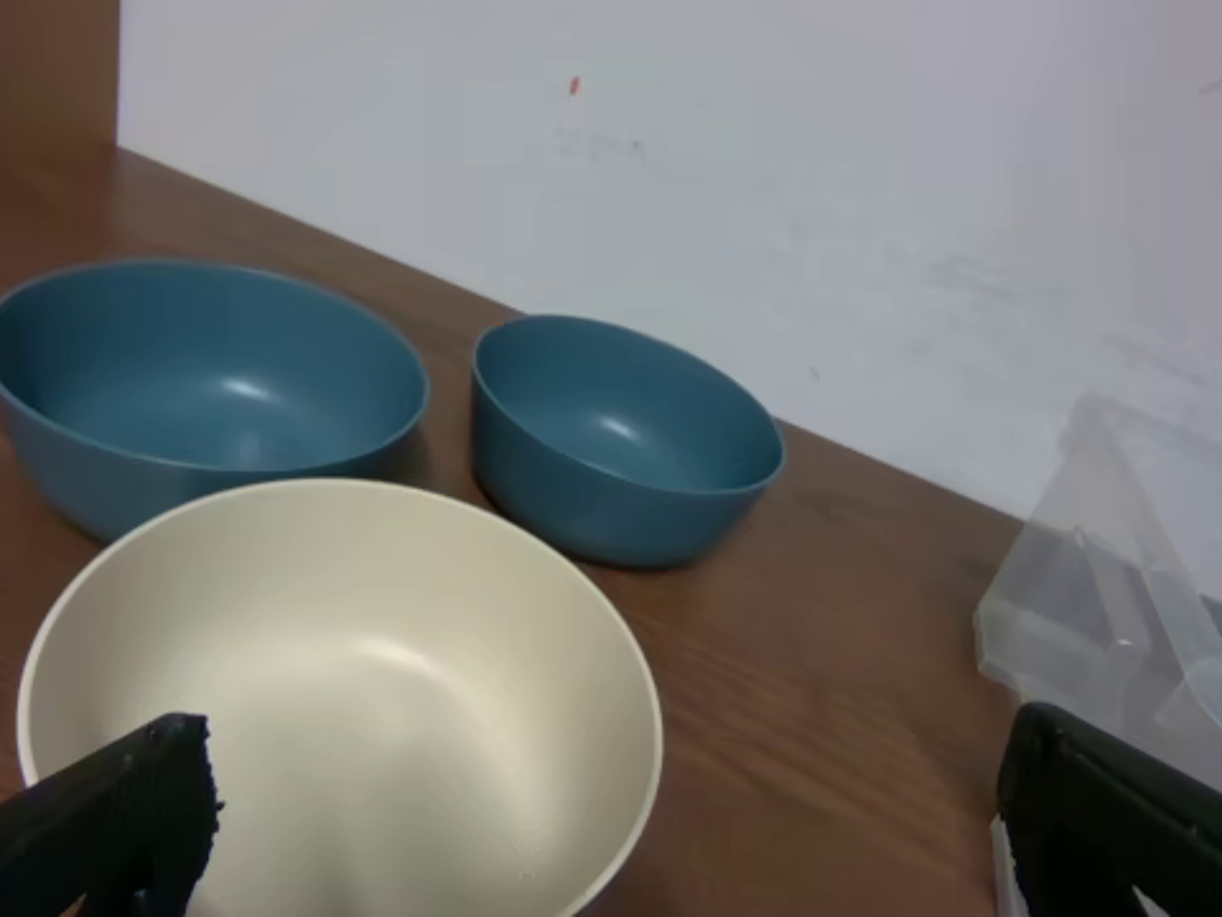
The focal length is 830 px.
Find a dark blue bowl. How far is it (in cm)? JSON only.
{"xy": [192, 378], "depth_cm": 40.1}
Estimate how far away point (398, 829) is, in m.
0.253
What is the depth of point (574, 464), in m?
0.351
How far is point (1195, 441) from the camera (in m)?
0.415
